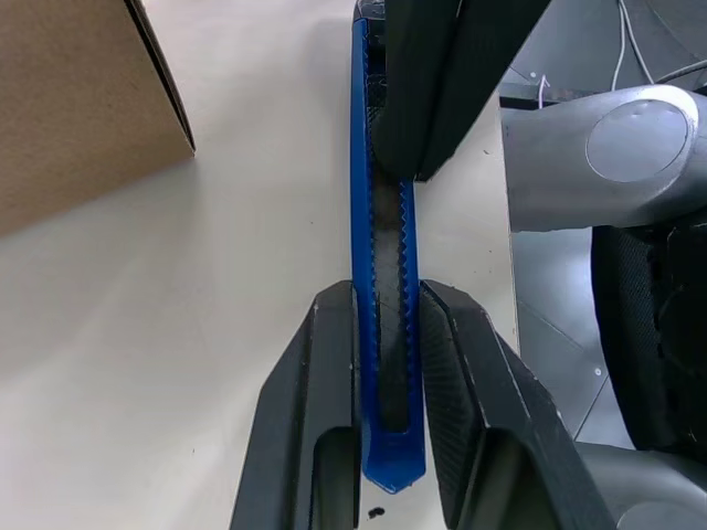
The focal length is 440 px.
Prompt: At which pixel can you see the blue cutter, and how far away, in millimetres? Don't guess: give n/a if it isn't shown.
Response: (384, 221), 103 mm

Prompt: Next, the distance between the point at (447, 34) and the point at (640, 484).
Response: 308 mm.

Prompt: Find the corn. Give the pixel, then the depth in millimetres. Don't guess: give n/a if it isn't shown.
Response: n/a

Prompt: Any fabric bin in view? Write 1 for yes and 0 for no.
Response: 0

